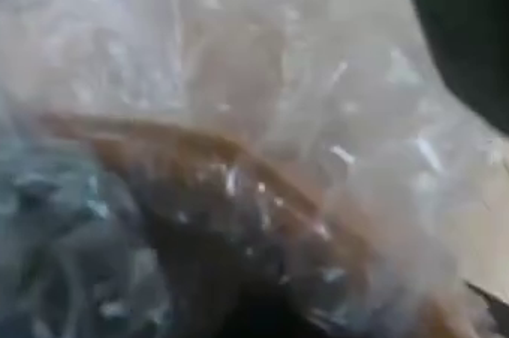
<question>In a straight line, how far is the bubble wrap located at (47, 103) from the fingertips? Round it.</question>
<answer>0.09 m</answer>
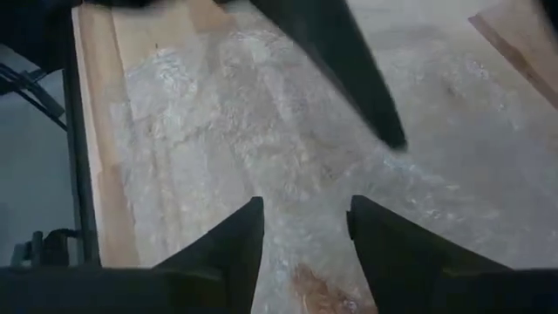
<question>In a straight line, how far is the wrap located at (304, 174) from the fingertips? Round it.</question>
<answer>0.11 m</answer>
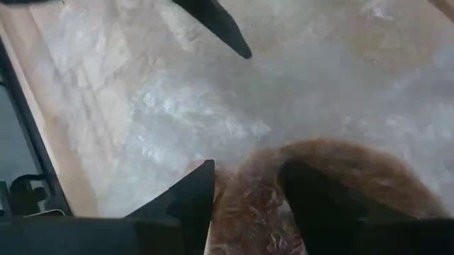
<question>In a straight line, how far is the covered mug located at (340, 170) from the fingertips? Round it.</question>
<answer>0.09 m</answer>
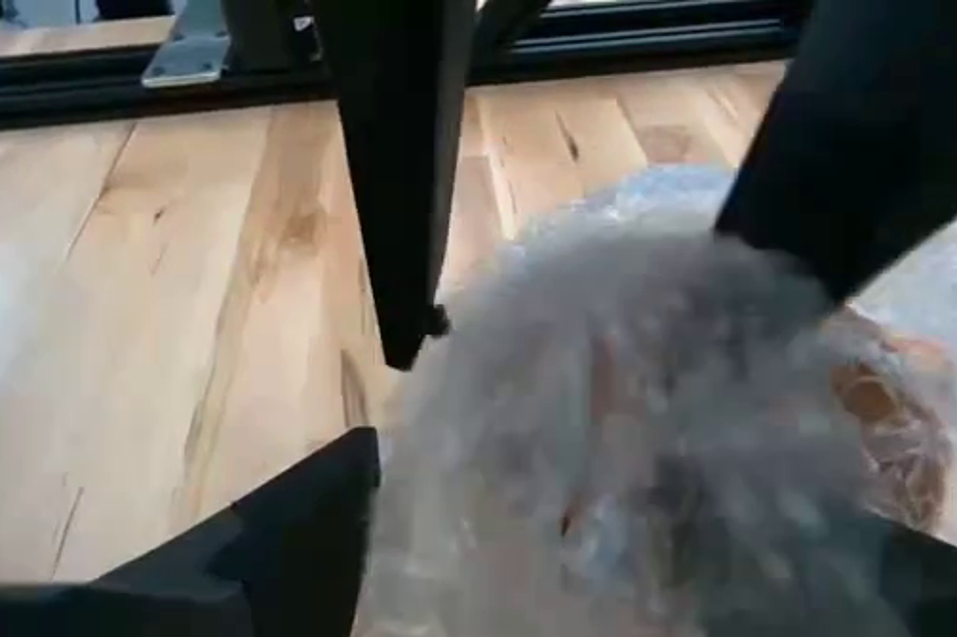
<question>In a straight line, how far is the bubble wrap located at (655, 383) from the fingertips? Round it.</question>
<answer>0.03 m</answer>
